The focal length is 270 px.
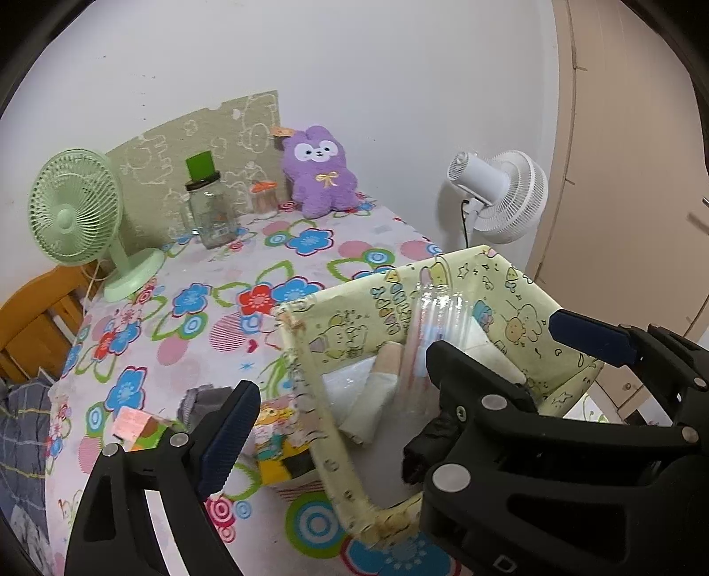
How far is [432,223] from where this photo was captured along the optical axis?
841 millimetres

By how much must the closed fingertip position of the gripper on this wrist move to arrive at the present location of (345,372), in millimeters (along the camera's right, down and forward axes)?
(-10, 22, 111)

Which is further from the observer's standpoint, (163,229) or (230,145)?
(163,229)

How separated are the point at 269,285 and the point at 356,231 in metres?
0.186

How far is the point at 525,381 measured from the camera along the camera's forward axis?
0.664 ft

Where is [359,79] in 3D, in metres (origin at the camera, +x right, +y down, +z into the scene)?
(0.004, -0.546, 0.477)

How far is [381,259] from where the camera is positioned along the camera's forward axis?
1.292 feet

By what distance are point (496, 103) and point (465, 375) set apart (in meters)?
0.975

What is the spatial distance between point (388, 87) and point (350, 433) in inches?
28.59

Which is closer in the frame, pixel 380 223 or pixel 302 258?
pixel 302 258

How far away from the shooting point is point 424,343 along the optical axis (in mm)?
201

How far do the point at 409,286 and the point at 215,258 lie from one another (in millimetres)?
384

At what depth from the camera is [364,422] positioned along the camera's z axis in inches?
7.60

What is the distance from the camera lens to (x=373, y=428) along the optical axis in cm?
19.5

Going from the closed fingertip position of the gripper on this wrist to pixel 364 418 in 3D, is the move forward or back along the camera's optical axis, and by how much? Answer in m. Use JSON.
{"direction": "forward", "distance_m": 0.064}

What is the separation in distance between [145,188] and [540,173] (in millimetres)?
963

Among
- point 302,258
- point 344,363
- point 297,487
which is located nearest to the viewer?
point 297,487

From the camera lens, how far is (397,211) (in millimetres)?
763

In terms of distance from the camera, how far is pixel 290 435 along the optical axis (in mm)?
193

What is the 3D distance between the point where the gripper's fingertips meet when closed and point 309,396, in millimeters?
27

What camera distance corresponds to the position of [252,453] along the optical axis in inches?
7.92

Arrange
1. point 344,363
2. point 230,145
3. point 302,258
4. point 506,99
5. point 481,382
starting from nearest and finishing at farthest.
point 481,382, point 344,363, point 302,258, point 230,145, point 506,99

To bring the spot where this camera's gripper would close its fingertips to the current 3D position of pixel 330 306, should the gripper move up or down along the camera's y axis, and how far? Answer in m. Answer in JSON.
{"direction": "up", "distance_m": 0.037}

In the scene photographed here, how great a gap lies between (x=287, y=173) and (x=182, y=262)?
11.09 inches

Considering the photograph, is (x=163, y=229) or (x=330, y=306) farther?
(x=163, y=229)

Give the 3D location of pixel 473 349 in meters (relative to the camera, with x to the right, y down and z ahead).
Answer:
(0.103, 0.035, 0.224)

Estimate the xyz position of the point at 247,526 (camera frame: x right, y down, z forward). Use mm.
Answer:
(-87, 172, 152)
